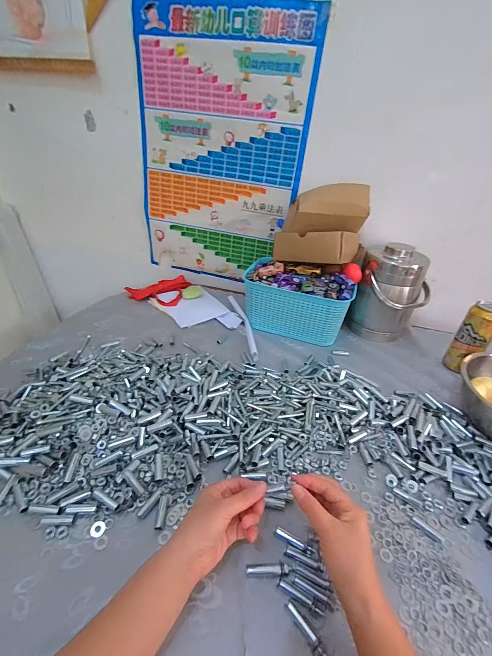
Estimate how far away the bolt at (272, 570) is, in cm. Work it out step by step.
Opposite edges: (245, 573), (293, 569)
Actual size ≈ 5.7 cm
Size in the image = √((293 − 245)² + (573 − 569)²) = 48 px
Focal length ≈ 300 px
Distance from the camera = focal length × actual size / size in the image = 300 × 5.7 / 48 = 35.6 cm
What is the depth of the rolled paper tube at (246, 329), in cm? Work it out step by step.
Opposite edges: (231, 295), (256, 363)
Actual size ≈ 19.2 cm
Size in the image = √((256 − 231)² + (363 − 295)²) = 72 px
Distance from the camera = focal length × actual size / size in the image = 300 × 19.2 / 72 = 80.0 cm
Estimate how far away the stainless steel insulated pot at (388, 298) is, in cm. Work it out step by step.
Opposite edges: (388, 243), (388, 341)
Actual size ≈ 25.7 cm
Size in the image = 341 − 243 = 98 px
Distance from the camera = focal length × actual size / size in the image = 300 × 25.7 / 98 = 78.7 cm
